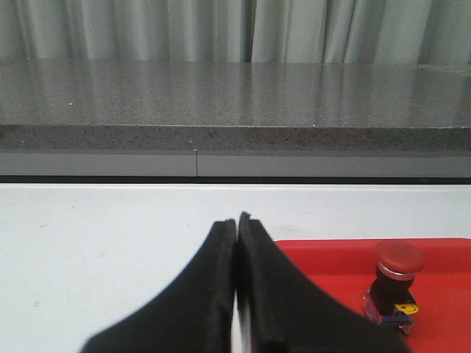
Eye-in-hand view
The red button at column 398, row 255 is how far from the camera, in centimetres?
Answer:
Roughly 29.0 centimetres.
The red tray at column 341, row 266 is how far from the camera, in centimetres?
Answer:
Roughly 37.9 centimetres.
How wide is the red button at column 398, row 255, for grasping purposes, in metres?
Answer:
Roughly 0.037 metres.
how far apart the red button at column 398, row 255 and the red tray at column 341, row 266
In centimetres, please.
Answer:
Roughly 9.7 centimetres.
